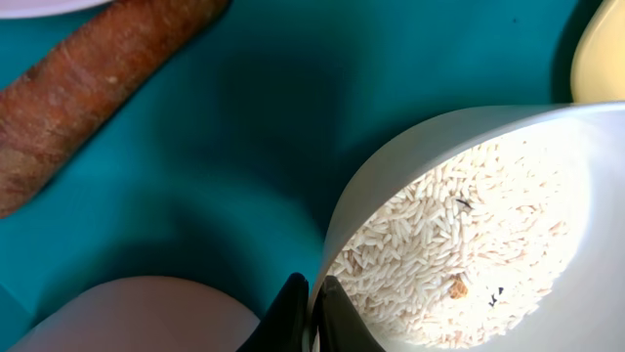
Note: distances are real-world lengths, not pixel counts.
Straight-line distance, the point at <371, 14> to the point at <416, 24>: 1.4 cm.
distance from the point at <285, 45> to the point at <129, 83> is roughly 4.5 cm
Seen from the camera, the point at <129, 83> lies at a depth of 8.8 cm.
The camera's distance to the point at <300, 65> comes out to 9.7 cm.
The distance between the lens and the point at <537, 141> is 10.0 cm.
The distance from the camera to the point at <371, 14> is 9.1 cm.
